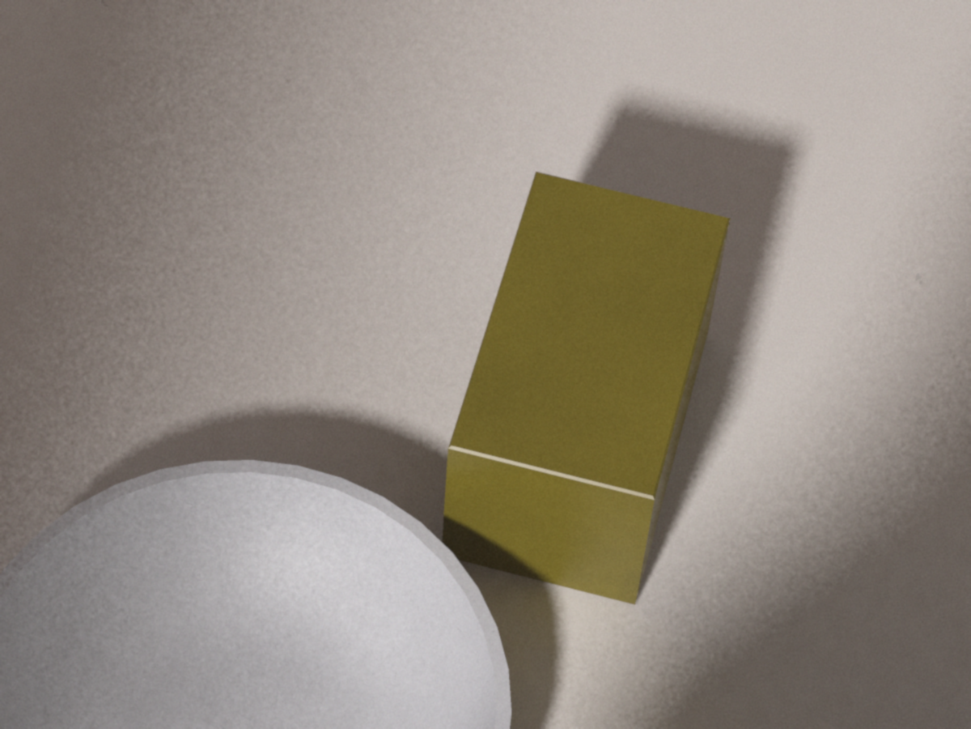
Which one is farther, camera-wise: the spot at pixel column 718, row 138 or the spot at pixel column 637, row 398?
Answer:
the spot at pixel column 718, row 138
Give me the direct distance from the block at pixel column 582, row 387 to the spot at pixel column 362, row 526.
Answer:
Roughly 5.5 centimeters in a straight line.
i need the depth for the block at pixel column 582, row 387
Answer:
About 61.5 centimeters from the camera.
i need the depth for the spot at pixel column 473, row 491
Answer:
Approximately 61.8 centimeters.
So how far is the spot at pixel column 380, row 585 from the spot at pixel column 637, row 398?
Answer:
The distance is about 6.7 centimeters.
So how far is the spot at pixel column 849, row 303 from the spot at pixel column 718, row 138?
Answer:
~5.4 centimeters
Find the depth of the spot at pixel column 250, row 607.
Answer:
It's about 63.1 centimeters away.
